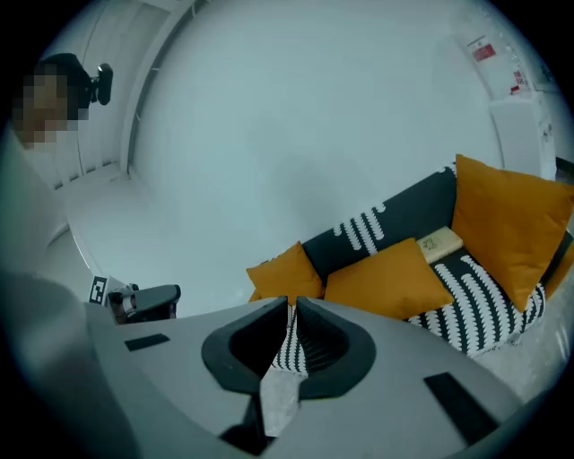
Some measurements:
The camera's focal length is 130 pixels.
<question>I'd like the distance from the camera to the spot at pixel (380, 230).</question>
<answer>62.7 cm.</answer>
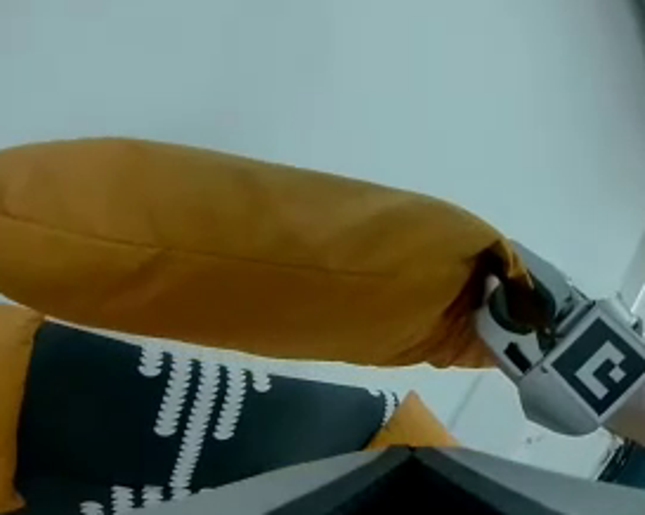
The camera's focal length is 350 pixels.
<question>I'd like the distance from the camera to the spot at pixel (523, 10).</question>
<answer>91.7 cm.</answer>
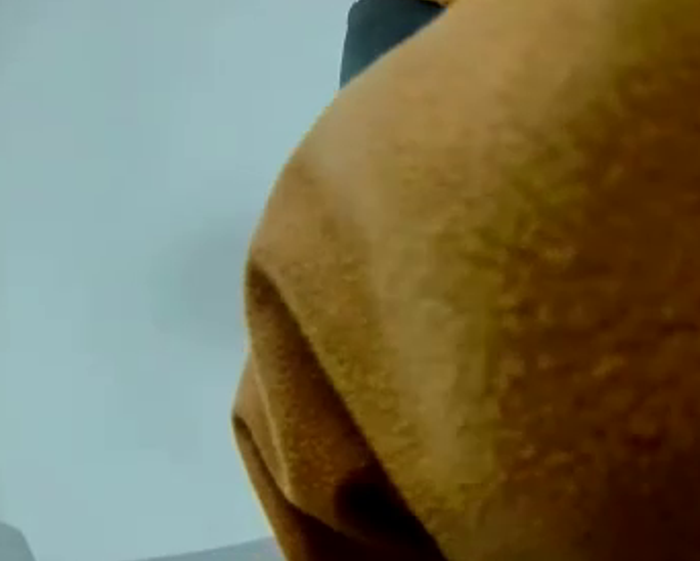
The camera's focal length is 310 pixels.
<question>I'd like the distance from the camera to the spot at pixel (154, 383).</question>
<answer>56.7 cm.</answer>
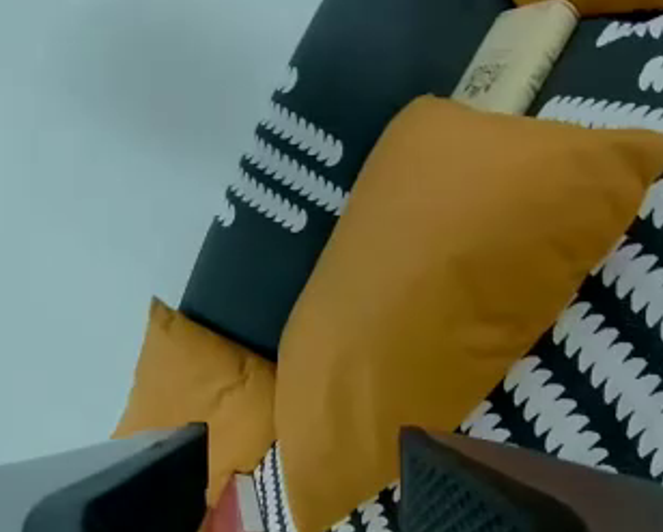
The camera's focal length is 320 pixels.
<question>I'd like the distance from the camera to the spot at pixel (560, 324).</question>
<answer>27.4 cm.</answer>
